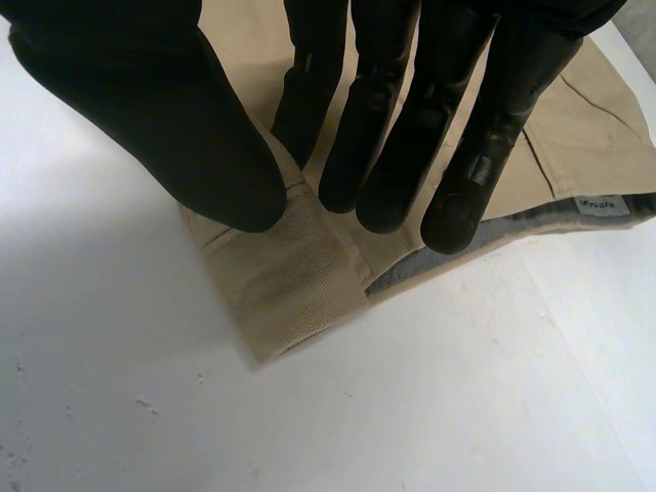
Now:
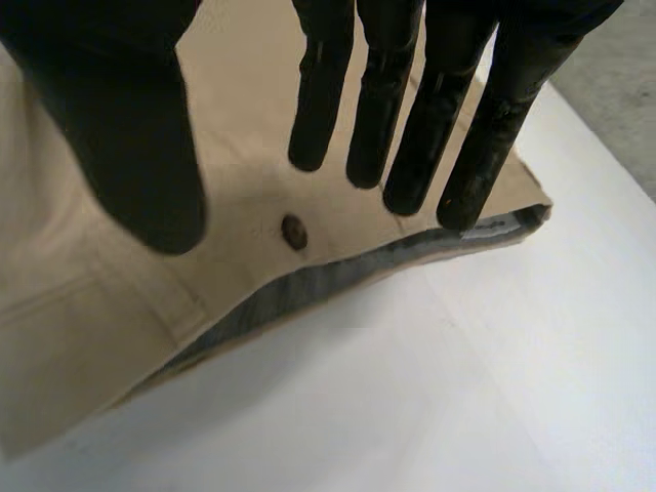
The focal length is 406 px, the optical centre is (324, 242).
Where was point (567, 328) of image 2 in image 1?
out of view
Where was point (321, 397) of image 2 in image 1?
[417, 387]
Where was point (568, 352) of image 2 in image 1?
out of view
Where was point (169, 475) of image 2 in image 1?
[249, 458]
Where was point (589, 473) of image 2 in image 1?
out of view
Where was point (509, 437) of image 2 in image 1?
[610, 463]
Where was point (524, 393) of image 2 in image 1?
[624, 414]
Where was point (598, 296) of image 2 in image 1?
out of view
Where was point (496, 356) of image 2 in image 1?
[596, 367]
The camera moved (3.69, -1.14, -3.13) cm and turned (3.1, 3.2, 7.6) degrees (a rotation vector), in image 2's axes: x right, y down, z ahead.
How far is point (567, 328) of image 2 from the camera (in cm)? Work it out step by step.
Match in image 1: out of view, so can't triangulate
Depth by eye ≈ 31.3 cm
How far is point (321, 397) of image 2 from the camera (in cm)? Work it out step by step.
Match in image 1: (417, 387)
Lens distortion: small
With the camera's turn undone = (417, 387) rotated by (-3.1, -3.2, -7.6) degrees = (415, 398)
Shift in x = 415 - 321 = 94 px
Pixels from centre = 415 - 324 = 91 px
Depth = (focal length * move right - pixels from centre * move ahead) / shift = (406 * 3.69 - 91 * (-3.13)) / 94 = (1498.14 - (-284.83)) / 94 = 1782.97 / 94 = 19.0 cm
